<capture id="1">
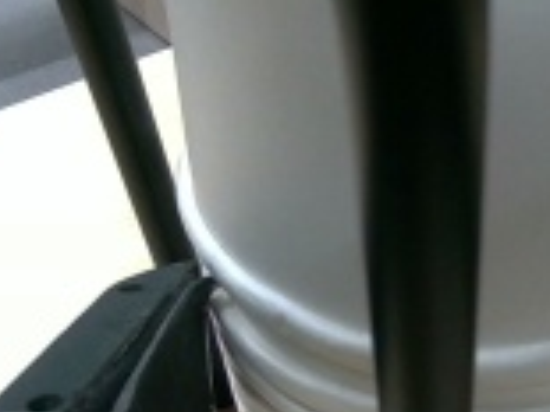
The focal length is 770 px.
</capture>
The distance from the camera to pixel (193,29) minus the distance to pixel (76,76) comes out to -1513 mm.
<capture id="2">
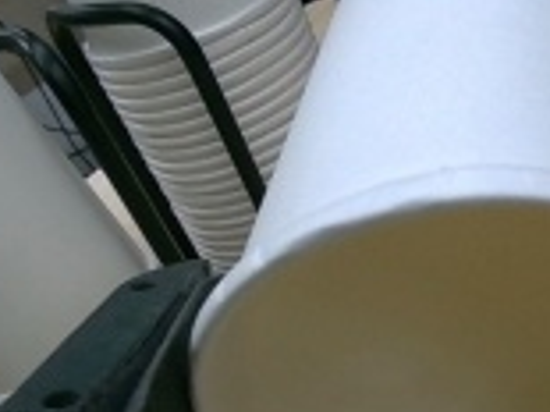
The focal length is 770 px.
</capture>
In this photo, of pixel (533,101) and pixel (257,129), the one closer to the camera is pixel (533,101).
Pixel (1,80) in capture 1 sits 1599 mm from the camera.
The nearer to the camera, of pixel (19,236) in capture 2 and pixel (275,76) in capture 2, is pixel (19,236) in capture 2.
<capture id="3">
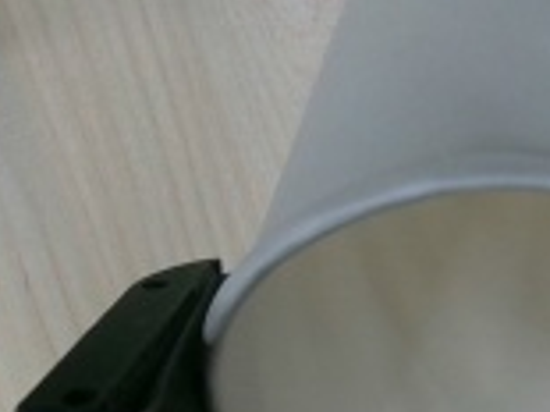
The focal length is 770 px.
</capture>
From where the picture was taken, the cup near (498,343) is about 94 mm away.
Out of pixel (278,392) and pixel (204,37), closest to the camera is pixel (278,392).
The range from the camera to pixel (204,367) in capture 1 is 90 mm.
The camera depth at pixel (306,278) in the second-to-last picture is 62 mm.
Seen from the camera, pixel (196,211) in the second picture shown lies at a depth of 284 mm.
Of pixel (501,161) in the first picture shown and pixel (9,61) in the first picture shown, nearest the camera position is pixel (501,161) in the first picture shown.
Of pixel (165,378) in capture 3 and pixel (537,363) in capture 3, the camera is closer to pixel (165,378) in capture 3.
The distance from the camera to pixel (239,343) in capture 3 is 78 mm.
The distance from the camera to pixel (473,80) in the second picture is 68 mm.
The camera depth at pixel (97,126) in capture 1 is 241 mm.
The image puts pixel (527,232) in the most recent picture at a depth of 97 mm.
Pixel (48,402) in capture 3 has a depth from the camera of 66 mm.
